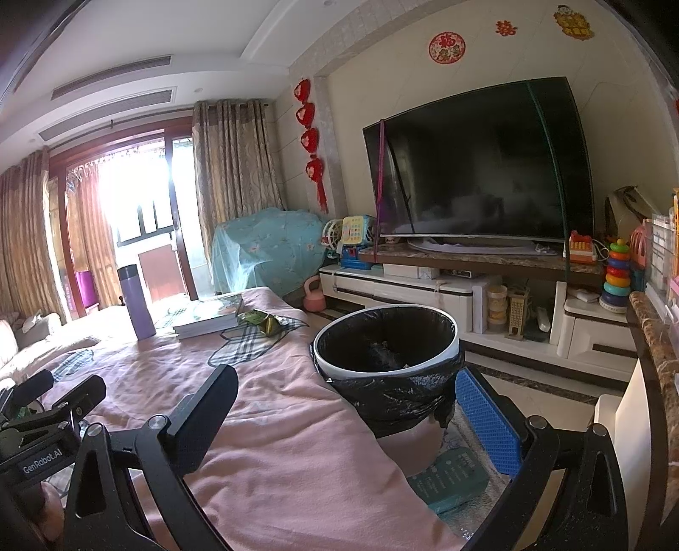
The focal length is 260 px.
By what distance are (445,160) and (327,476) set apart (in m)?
1.336

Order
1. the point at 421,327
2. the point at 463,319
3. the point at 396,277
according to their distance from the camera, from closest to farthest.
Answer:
the point at 421,327
the point at 463,319
the point at 396,277

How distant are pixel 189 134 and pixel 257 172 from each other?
923 mm

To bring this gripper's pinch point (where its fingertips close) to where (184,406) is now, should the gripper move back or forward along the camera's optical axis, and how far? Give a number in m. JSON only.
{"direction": "back", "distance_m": 0.055}

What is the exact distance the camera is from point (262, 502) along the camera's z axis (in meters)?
0.149

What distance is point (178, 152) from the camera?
207.3 centimetres

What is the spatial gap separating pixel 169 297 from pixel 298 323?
3656 mm

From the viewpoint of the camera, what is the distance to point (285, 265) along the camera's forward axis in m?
1.803

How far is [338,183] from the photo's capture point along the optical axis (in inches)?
77.12

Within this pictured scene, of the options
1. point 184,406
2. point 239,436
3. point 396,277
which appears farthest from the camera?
point 396,277

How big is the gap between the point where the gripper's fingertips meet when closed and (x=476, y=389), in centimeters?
6.5

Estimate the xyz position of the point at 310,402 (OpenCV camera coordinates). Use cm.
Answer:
(-3.8, 12.1, 26.7)

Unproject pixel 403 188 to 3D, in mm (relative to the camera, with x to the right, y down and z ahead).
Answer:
(334, -586, 1376)

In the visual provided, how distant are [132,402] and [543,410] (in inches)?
43.36

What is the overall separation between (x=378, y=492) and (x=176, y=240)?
279.6 centimetres

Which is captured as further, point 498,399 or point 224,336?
point 224,336

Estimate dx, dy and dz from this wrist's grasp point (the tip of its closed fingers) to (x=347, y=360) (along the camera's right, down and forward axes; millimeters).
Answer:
(3, 75, 288)

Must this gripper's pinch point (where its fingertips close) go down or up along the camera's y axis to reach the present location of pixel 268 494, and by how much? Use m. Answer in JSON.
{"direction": "down", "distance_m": 0.128}

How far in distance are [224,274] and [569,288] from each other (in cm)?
242.2

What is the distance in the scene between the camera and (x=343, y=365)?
40.6 cm

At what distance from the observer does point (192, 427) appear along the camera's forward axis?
0.225 ft

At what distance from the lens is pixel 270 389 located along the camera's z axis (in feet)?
0.992

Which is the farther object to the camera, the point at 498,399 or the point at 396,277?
the point at 396,277

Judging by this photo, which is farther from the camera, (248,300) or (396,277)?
(396,277)

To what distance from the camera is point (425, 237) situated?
4.610 feet

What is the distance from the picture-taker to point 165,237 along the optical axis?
10.431 ft

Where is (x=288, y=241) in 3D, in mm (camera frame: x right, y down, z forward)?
(-416, -371, 1891)
